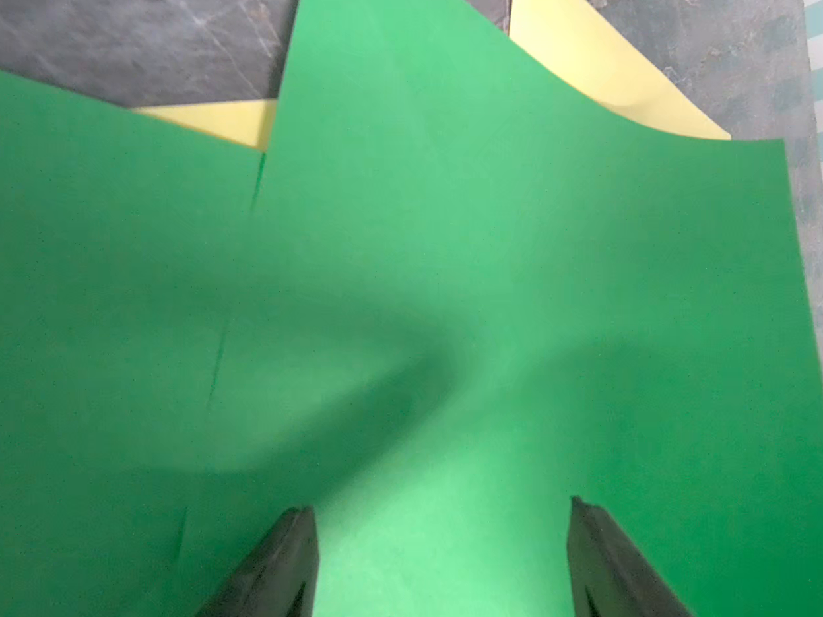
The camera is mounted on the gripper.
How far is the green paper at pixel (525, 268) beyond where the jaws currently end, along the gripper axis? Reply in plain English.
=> Depth-wise, along the approach, the green paper at pixel (525, 268) lies in front of the fingers by 7 cm.
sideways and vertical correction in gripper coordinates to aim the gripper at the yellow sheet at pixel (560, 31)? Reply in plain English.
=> The alignment correction needed for the yellow sheet at pixel (560, 31) in the gripper's frame is 5 cm right and 9 cm up.
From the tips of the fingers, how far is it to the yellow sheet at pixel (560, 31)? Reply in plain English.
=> The yellow sheet at pixel (560, 31) lies roughly 16 cm from the fingertips.
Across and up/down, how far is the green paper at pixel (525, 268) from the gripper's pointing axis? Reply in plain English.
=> Aligning the claw with the green paper at pixel (525, 268) in the tool frame takes 3 cm right and 3 cm up.
